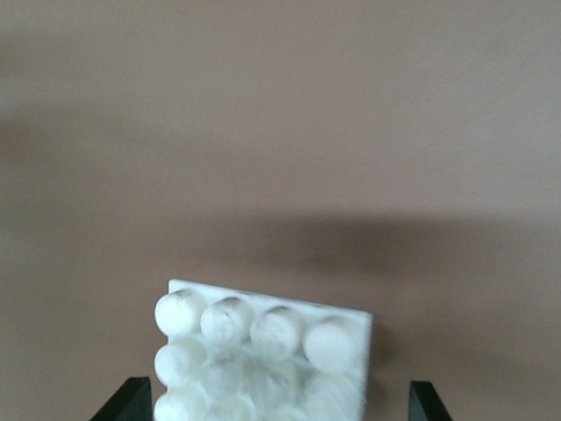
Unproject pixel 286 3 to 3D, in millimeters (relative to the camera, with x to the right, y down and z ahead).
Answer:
(4, -118, 256)

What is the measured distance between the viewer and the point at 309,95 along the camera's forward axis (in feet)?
0.842

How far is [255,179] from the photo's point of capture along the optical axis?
27.4 centimetres

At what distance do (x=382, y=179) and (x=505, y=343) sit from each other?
11.0 cm

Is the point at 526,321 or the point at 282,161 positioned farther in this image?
the point at 282,161

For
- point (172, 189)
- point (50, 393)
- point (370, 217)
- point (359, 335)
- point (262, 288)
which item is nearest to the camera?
point (359, 335)

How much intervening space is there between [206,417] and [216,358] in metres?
0.025

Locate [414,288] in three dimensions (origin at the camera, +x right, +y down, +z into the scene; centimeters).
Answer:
(7.5, 4.3, 23.8)

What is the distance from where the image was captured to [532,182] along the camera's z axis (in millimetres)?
212

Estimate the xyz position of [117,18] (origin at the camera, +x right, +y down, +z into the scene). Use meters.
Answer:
(-0.108, -0.128, 0.305)

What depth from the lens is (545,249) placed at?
211mm

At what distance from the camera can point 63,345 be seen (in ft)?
1.147

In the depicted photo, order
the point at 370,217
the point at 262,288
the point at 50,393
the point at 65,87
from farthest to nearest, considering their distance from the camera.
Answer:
the point at 50,393
the point at 65,87
the point at 262,288
the point at 370,217

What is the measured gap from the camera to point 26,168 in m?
0.349

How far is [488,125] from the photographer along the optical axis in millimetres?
219

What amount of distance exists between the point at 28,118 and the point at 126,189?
103mm

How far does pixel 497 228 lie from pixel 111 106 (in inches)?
10.21

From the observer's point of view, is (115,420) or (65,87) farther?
(65,87)

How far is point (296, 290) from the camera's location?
26.7 centimetres

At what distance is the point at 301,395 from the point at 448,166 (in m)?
0.138

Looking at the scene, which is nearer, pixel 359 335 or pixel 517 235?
pixel 359 335

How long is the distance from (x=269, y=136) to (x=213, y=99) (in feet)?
0.150

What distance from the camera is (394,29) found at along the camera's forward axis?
23.3cm
